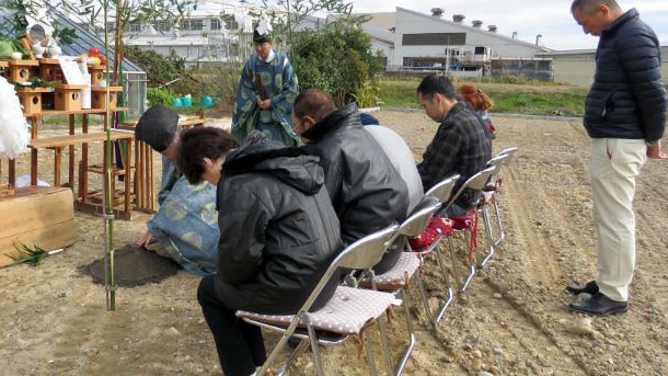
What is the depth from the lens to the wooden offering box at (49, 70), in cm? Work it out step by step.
Edge pixels: (39, 73), (63, 73)
Actual span across the line of sight ≈ 20.9 cm
Span in pixels = 63 - 39 = 24 px
Focal length ≈ 560 px
Distance = focal length · actual span / span in pixels = 560 · 20.9 / 24 = 487.7 cm
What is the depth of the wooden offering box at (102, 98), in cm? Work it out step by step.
Edge pixels: (91, 90), (121, 90)
Actual span across the line of sight ≈ 29.0 cm
Span in pixels = 121 - 91 = 30 px
Distance = focal length · actual span / span in pixels = 560 · 29.0 / 30 = 541.3 cm
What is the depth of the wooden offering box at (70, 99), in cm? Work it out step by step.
Edge pixels: (54, 87), (86, 87)
Actual span across the line of sight ≈ 28.1 cm
Span in pixels = 86 - 54 = 32 px
Distance = focal length · actual span / span in pixels = 560 · 28.1 / 32 = 491.8 cm
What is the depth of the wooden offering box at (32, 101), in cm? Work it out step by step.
Edge pixels: (15, 89), (54, 89)
Actual span across the line of sight ≈ 32.3 cm
Span in pixels = 54 - 15 = 39 px
Distance = focal length · actual span / span in pixels = 560 · 32.3 / 39 = 463.8 cm
